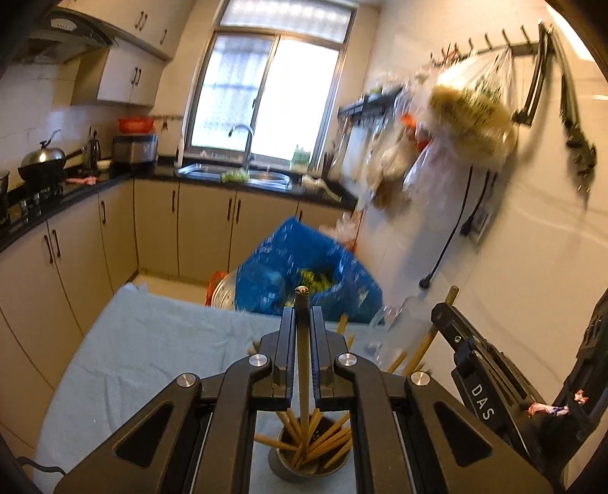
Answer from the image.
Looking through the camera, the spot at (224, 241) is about 1.4 m away.
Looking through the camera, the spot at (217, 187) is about 1.2 m away.
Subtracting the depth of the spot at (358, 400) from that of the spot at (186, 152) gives 1.6 m.
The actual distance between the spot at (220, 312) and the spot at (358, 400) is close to 0.5 m.
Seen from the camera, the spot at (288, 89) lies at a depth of 1.5 m.
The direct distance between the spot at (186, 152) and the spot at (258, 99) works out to 0.7 m.
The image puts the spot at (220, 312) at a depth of 0.5 m.
